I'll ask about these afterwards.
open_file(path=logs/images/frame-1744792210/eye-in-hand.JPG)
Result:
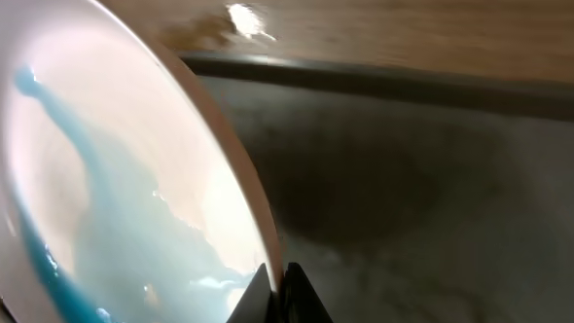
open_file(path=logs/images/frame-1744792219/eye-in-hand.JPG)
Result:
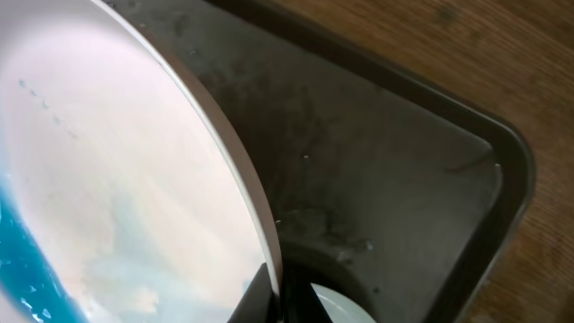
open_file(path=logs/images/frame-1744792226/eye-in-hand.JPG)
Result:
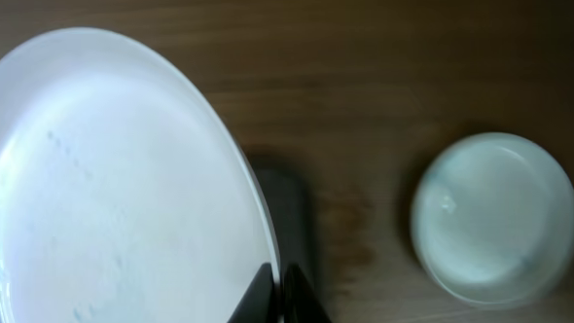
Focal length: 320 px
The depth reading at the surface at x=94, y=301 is 12.7 cm.
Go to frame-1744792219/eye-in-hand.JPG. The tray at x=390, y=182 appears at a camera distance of 23.2 cm.
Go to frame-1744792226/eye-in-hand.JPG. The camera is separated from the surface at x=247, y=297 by 6.9 cm.
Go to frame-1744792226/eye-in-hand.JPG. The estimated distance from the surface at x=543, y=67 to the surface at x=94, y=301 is 48.2 cm.
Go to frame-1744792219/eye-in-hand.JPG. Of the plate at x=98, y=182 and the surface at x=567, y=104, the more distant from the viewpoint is the surface at x=567, y=104.
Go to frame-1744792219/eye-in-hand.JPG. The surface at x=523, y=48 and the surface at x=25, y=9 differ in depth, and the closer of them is the surface at x=25, y=9.
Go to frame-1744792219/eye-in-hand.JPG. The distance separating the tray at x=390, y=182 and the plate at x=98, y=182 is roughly 18.7 cm.
